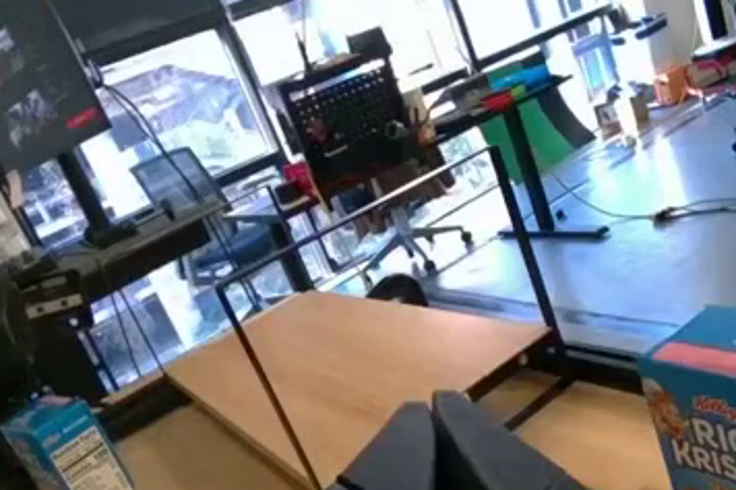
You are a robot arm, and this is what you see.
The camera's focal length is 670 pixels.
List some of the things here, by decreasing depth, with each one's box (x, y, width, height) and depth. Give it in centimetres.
- orange box: [655, 64, 36, 41]; 471.0 cm
- black standing desk: [432, 76, 178, 164]; 292.3 cm

